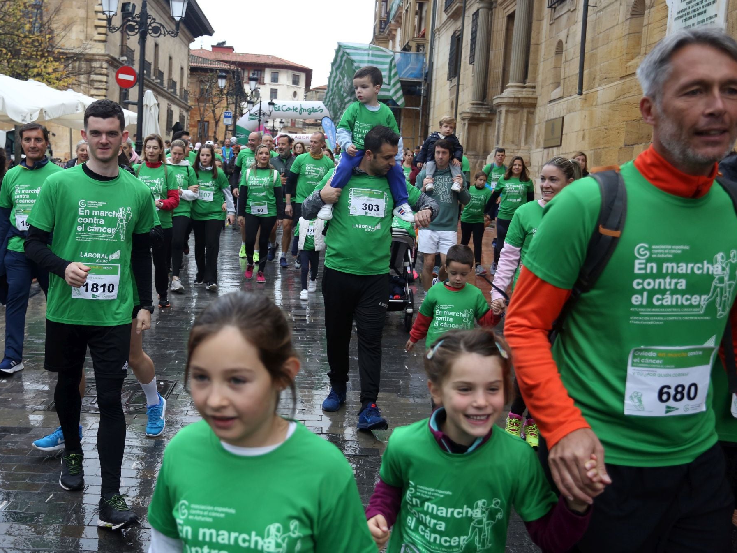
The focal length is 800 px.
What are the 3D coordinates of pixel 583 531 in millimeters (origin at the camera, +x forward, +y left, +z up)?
(2136, -571, -679)

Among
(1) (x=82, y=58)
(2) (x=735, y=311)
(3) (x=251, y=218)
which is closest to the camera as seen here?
(2) (x=735, y=311)

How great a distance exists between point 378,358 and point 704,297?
3.96 metres

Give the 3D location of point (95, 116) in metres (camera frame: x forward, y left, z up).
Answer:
(4.20, 1.44, 0.84)

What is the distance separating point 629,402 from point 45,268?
10.3 ft

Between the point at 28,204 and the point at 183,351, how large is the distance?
212 centimetres

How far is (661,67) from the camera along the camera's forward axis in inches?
88.9

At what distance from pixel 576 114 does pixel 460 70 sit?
42.5ft

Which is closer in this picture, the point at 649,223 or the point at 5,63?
the point at 649,223

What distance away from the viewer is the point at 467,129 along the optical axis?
24664 millimetres

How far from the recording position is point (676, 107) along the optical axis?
222 centimetres

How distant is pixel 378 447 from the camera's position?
5.52m

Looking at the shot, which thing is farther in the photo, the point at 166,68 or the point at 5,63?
the point at 166,68

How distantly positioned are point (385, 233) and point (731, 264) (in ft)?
12.8

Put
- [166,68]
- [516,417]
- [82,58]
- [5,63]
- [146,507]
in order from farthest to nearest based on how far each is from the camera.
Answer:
[166,68], [82,58], [5,63], [516,417], [146,507]

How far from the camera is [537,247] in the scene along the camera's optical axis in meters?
2.31

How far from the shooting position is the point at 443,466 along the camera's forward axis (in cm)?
251

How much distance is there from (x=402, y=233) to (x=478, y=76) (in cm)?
1606

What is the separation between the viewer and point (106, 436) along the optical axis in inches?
163

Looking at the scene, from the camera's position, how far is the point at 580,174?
5863 millimetres

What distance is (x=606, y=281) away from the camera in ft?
7.36

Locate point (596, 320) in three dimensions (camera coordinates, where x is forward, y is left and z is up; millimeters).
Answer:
(2281, -648, -125)

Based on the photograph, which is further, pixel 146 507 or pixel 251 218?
pixel 251 218
